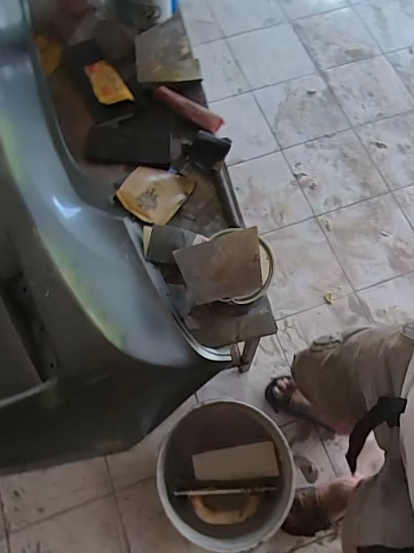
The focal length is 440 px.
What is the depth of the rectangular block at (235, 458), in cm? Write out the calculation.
Edge pixels: (193, 471), (277, 457)
Actual size ≈ 19.7 cm
Apparent size = √((277 - 193)² + (471 - 457)²) = 85 px
Distance from the camera = focal length × actual size / apparent size = 440 × 19.7 / 85 = 102.0 cm
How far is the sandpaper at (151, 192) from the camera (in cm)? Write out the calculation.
Edge pixels: (181, 174), (144, 222)
Actual size ≈ 11.6 cm
Apparent size = √((181 - 144)² + (222 - 174)²) = 61 px
Distance from the camera = focal length × actual size / apparent size = 440 × 11.6 / 61 = 83.7 cm
